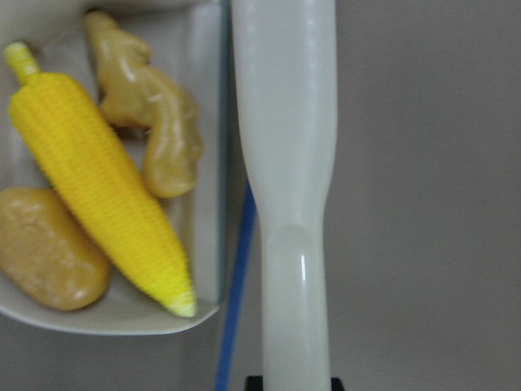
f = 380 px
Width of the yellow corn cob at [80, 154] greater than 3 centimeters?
yep
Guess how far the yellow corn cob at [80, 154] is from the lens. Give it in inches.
Around 9.3 inches.
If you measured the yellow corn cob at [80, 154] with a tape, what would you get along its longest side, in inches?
8.6 inches end to end.
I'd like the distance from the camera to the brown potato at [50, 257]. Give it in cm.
Depth: 24.3 centimeters.
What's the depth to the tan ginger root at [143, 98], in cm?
Estimated at 24.7 centimeters.
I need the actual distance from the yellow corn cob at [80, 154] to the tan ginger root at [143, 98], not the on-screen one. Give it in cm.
roughly 5.4 centimeters
